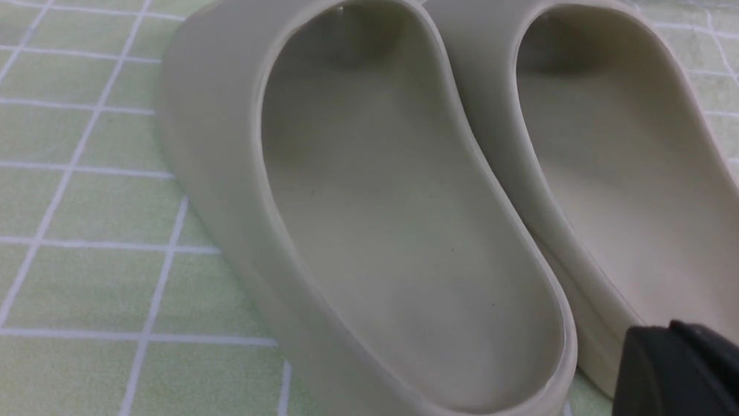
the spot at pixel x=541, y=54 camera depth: 323mm
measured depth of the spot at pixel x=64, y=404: 210mm
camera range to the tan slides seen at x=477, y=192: 244mm
